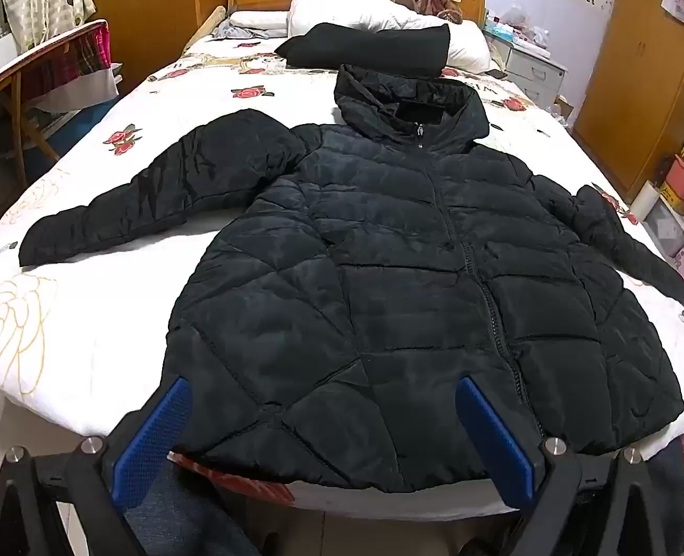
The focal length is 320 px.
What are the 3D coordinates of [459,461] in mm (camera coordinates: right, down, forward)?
(65, 98, 144)

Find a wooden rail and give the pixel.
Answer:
(3,76)

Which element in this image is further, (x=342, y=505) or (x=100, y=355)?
(x=100, y=355)

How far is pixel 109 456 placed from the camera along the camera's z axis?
5.6 centimetres

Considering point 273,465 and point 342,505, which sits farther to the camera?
point 342,505

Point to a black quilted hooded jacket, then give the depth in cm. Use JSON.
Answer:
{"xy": [405, 290], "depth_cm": 24.3}

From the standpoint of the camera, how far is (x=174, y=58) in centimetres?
112.8

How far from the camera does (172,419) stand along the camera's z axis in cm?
8.6

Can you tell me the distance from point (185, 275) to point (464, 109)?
524 mm

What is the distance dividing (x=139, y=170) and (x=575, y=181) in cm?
90.4

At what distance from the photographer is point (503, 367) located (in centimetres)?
19.6

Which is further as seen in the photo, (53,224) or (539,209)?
(539,209)

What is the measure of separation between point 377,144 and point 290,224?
24.0 centimetres

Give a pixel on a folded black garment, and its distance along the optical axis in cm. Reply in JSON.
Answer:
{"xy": [368, 48], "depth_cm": 81.3}

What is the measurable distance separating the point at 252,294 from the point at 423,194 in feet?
0.87

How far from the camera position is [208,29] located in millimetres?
1089

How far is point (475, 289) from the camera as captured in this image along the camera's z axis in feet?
0.83

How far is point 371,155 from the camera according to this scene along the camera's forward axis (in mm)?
419

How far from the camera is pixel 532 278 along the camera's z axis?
264 millimetres

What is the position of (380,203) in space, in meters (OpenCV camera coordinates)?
(0.043, -0.082, 0.345)
